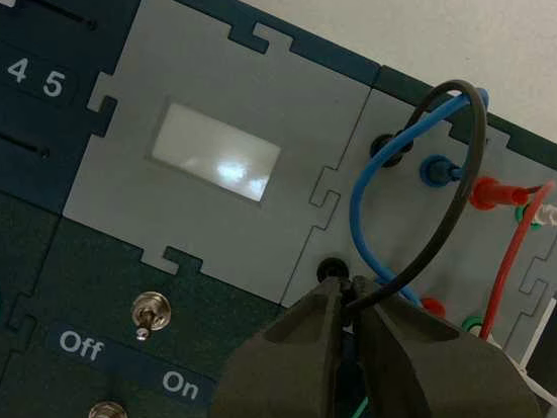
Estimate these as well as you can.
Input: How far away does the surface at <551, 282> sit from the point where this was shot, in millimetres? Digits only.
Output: 173
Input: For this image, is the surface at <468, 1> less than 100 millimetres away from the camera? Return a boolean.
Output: false
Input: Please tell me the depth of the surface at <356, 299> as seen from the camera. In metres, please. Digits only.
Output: 0.123
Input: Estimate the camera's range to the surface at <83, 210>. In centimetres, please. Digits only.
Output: 18.6
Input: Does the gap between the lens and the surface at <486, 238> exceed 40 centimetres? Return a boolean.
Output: false
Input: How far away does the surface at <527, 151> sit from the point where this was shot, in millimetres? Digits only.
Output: 171
